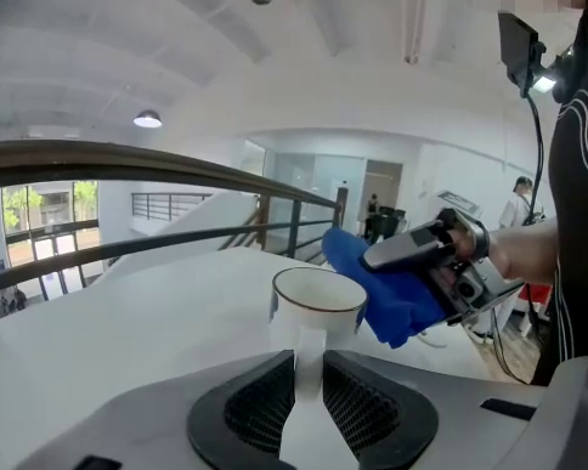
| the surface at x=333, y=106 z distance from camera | 8.9 ft |
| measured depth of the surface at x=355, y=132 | 9.0 ft |
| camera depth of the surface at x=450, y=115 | 6.6 ft |
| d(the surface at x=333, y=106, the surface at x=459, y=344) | 11.2 ft |
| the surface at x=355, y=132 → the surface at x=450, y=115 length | 4.9 ft |
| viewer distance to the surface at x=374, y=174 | 15.0 ft |
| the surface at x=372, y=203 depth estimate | 15.2 ft |
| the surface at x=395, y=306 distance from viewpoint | 0.5 ft |
